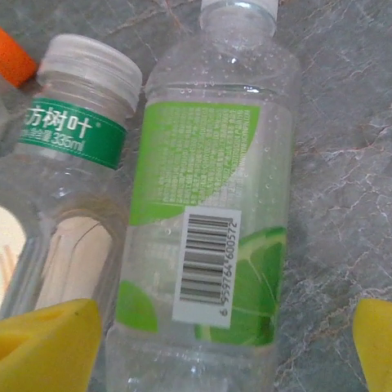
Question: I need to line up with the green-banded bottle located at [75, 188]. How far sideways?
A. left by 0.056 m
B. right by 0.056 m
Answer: A. left by 0.056 m

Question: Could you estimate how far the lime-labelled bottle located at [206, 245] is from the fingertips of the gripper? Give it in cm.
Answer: 2.1 cm.

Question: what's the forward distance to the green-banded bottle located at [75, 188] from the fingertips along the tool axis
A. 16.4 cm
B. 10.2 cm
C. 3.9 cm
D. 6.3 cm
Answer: C. 3.9 cm

